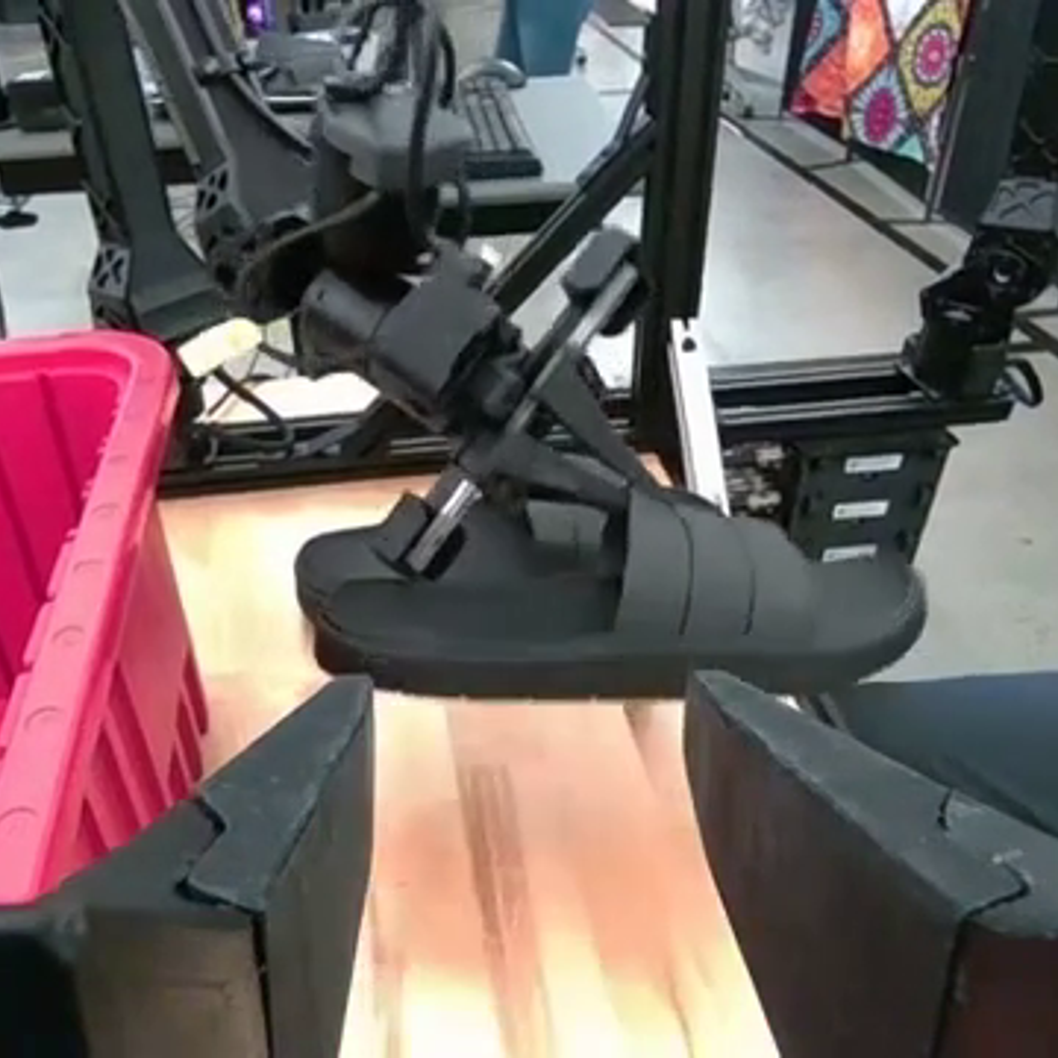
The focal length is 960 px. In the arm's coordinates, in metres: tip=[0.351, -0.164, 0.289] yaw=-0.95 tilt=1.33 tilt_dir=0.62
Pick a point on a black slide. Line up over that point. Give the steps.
Black slide: at (639, 601)
Where the gripper would land: below the image
Offset right in the image ≈ 0.067 m
Offset up in the image ≈ 0.226 m
Image right, in the arm's axes = (cos(yaw), sin(yaw)) = (cos(-0.95), sin(-0.95)) = (0.582, -0.813)
Image up, in the arm's axes = (-sin(yaw), cos(yaw)) = (0.813, 0.582)
Move = offset right × image right + offset up × image up = 0.067 × (0.582, -0.813) + 0.226 × (0.813, 0.582) = (0.223, 0.077) m
New position = tip + move = (0.351, -0.164) + (0.223, 0.077) = (0.574, -0.087) m
Distance to move = √(0.223² + 0.077²) = 0.236 m
Lined up before the move (within 0.02 m)? 0.236 ≥ 0.02, so no
